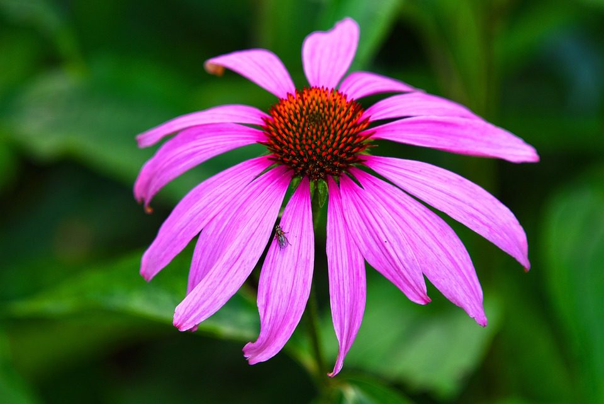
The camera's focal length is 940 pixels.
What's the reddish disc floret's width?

1.1 in

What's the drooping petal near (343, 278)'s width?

0.3 in

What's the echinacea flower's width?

4.0 in

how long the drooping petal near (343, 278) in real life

1.8 in

